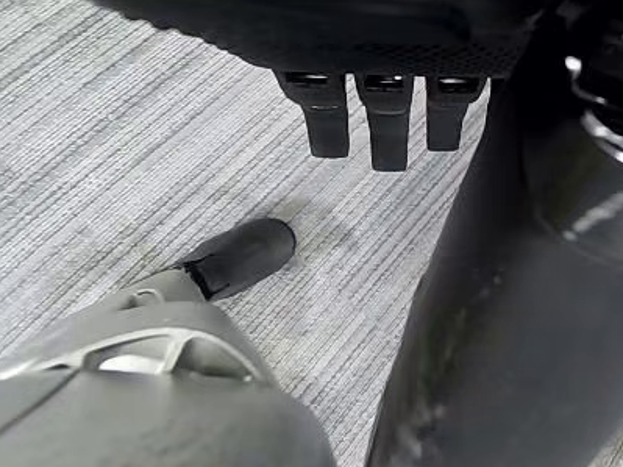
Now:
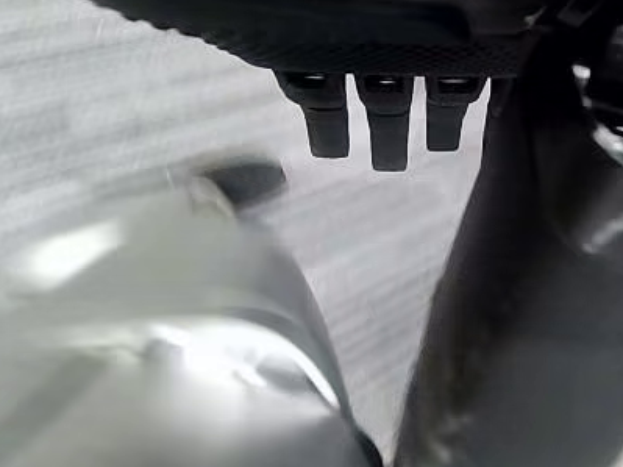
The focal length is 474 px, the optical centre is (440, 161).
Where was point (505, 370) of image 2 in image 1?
on the gripper
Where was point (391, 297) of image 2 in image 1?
[399, 206]
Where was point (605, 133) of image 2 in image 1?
moved
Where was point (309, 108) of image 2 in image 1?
on the gripper
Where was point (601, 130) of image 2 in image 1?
moved
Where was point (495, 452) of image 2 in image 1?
on the gripper
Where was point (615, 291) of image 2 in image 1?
on the gripper
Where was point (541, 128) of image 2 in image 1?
on the gripper
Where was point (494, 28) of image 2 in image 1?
on the gripper
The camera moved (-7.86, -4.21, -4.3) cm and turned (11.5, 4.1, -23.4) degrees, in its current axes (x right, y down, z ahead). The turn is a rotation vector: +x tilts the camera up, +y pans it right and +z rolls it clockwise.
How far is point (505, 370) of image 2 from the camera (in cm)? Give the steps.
Same point in image 1: it moves with the camera, so can't triangulate
Estimated depth ≈ 7.3 cm
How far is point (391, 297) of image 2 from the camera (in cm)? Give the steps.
Same point in image 1: (399, 206)
Lens distortion: small
Without the rotation = (399, 206) rotated by (-11.5, -4.1, 23.4) degrees = (328, 275)
Parallax in x = 328 - 391 = -63 px
Pixels from centre = 328 - 440 = -112 px
Depth = (focal length * move right - pixels from centre * move ahead) / parallax = (474 * (-7.86) - (-112) * (-4.3)) / (-63) = (-3725.64 - 481.6) / (-63) = -4207.24 / (-63) = 66.8 cm
